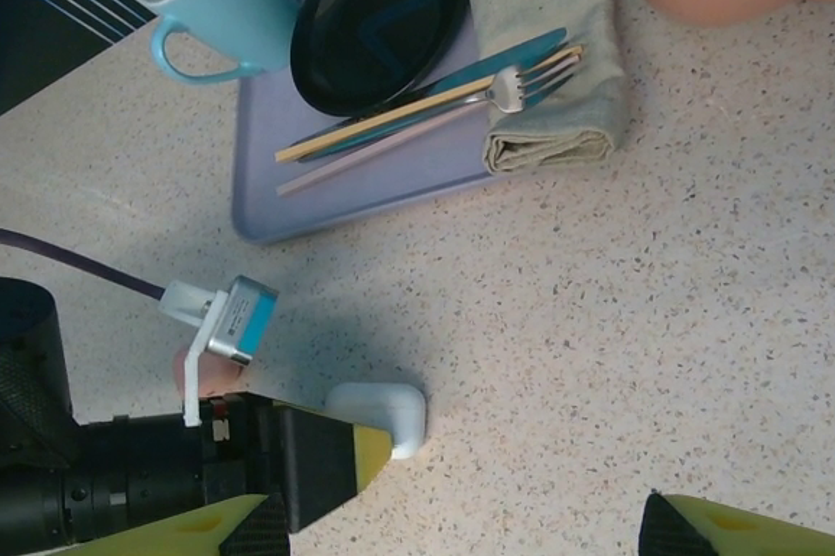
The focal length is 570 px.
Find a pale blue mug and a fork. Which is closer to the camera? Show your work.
Pale blue mug: at (236, 5), depth ≈ 39.7 cm
Fork: at (515, 90), depth ≈ 33.0 cm
Comparison: 33.0 < 39.7
Closer to the camera: fork
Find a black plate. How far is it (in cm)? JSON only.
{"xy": [376, 22], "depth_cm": 40.6}
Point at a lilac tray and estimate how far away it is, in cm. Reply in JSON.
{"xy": [441, 163], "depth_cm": 37.1}
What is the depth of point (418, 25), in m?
0.388
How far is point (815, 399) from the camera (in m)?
0.254
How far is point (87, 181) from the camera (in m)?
0.583
